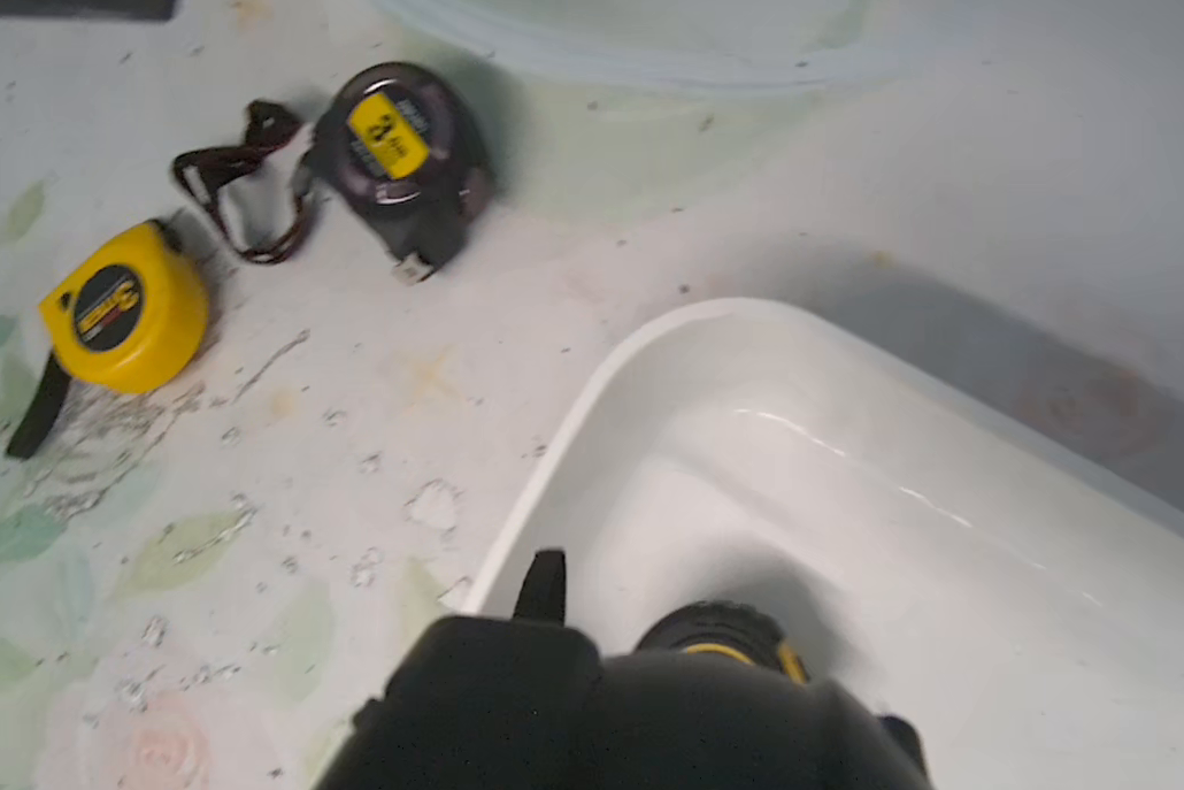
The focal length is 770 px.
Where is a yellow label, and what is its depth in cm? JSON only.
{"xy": [392, 139], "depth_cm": 28.2}
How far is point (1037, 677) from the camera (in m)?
0.256
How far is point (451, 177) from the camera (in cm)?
28.3
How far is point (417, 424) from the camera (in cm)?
30.7
